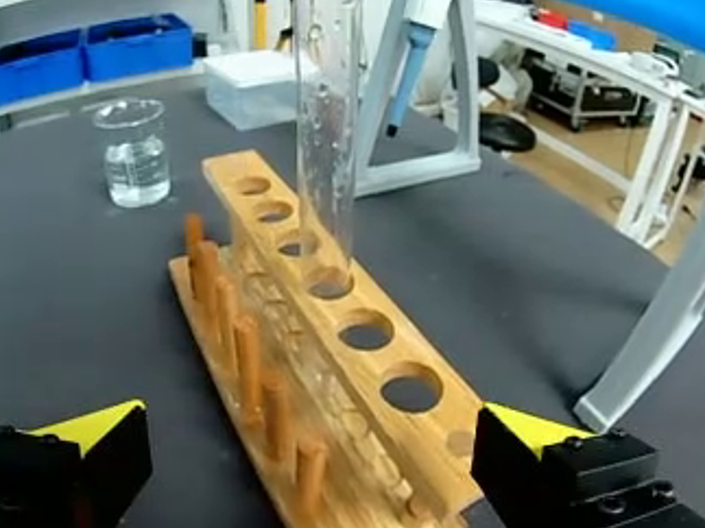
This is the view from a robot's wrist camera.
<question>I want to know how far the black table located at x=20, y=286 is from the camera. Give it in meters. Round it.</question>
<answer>0.29 meters.</answer>
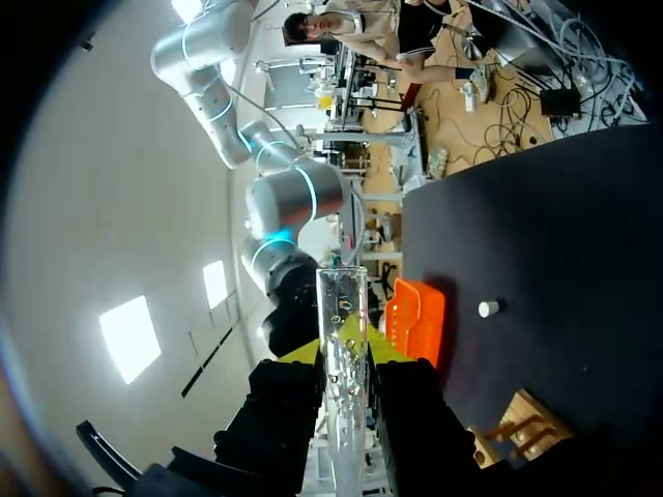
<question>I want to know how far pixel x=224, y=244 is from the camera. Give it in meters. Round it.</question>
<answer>3.26 meters.</answer>
